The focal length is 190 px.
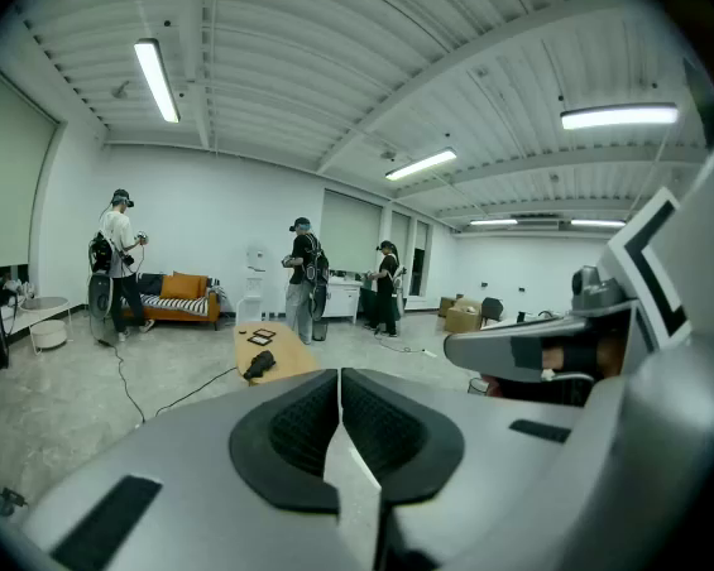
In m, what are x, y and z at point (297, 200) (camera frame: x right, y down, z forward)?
(-1.005, -1.478, 3.020)

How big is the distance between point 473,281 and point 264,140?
20.494ft

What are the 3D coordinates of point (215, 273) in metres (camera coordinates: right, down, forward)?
(-2.104, -0.178, 2.412)

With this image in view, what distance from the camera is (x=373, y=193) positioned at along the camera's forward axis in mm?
3952

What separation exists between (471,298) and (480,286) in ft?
1.552

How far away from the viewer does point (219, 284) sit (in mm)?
2469

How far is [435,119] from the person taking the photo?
1.683 metres

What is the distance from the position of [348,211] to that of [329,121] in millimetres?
1906

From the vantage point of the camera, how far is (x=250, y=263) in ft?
8.291

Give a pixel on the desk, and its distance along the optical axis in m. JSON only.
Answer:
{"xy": [291, 354], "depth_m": 1.163}

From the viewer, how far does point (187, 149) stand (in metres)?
1.836

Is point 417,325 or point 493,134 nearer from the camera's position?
point 493,134

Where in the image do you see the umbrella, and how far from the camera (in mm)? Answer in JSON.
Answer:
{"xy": [262, 366], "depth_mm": 896}

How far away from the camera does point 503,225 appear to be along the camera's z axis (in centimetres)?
457.6

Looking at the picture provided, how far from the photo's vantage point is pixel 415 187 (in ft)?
11.625

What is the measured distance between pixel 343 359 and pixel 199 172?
332.4 centimetres

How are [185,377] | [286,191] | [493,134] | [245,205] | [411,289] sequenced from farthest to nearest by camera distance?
[411,289]
[286,191]
[245,205]
[493,134]
[185,377]

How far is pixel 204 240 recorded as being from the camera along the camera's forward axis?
7.383 ft

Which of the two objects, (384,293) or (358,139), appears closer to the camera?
(358,139)
